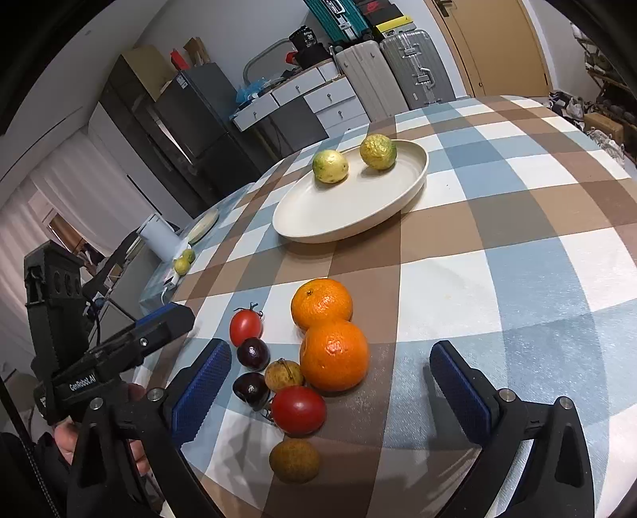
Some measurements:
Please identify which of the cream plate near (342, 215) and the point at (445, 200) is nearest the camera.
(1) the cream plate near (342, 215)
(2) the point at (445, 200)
(2) the point at (445, 200)

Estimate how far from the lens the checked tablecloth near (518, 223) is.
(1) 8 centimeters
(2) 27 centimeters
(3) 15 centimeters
(3) 15 centimeters

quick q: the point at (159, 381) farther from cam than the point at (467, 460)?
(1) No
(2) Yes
(2) Yes

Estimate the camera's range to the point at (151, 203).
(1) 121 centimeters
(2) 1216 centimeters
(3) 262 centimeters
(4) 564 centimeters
(3) 262 centimeters

